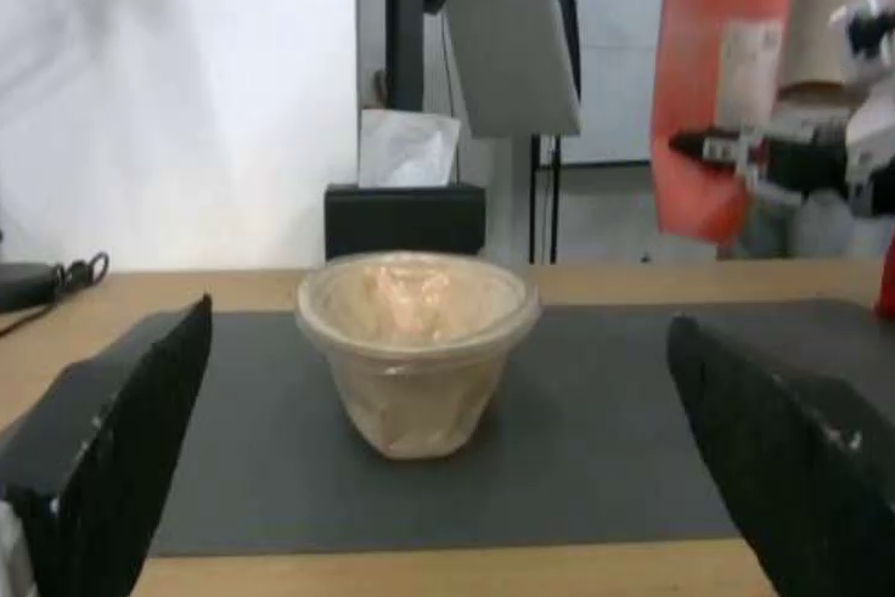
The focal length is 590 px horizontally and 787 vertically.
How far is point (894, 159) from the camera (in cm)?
43.9
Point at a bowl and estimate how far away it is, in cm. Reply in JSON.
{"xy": [439, 373], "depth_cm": 30.6}
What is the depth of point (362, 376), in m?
0.317
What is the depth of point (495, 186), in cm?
315.5
